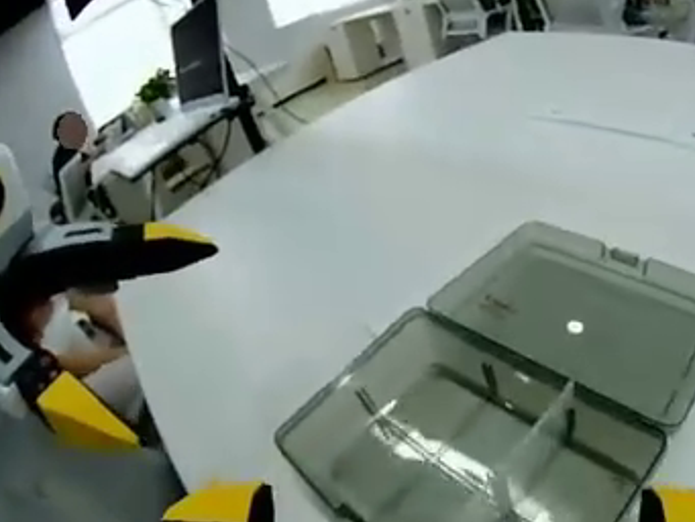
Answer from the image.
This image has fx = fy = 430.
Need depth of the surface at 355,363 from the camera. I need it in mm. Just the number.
238
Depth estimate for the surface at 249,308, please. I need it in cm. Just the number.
40.9
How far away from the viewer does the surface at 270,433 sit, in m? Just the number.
0.281
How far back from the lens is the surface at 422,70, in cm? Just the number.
94.4
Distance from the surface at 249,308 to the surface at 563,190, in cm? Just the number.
32.1
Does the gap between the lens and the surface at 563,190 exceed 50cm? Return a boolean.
false
